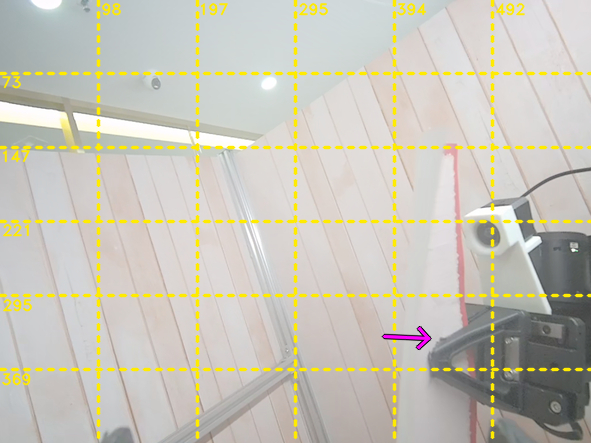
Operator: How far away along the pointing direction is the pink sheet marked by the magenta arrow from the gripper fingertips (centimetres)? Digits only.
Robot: 12
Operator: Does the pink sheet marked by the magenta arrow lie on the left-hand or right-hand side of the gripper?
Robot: right
